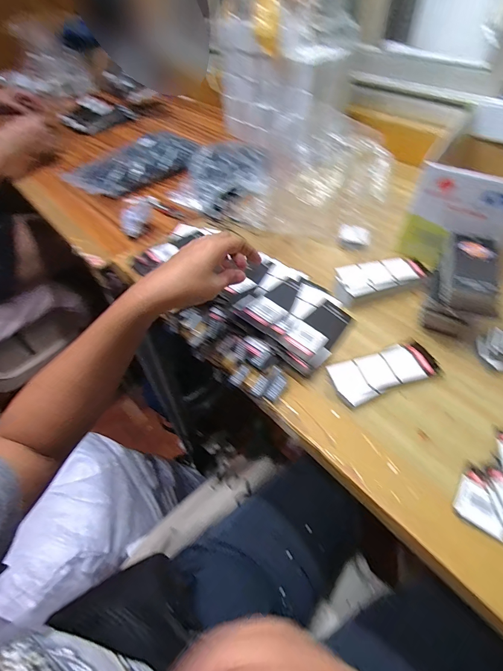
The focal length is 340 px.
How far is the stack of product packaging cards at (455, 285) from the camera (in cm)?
40.7
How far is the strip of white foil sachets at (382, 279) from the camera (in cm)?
45.3
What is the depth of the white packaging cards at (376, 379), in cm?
37.0
